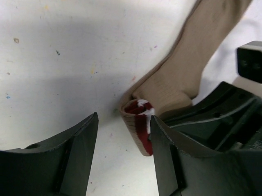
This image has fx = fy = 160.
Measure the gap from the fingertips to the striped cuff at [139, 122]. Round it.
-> 2 centimetres
